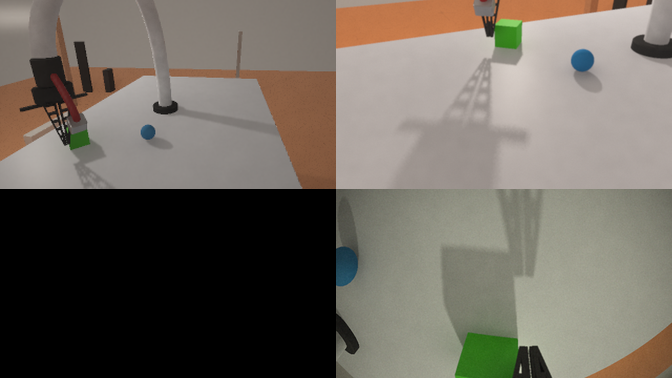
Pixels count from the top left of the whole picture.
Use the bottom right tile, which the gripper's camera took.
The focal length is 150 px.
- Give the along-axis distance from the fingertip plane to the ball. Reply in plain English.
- The ball lies ahead of the gripper tips, along the gripper axis, by 0.9 cm.
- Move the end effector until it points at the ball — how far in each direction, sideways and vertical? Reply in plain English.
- To face the ball head-on, the hand should translate 16.1 cm left and 7.1 cm up.
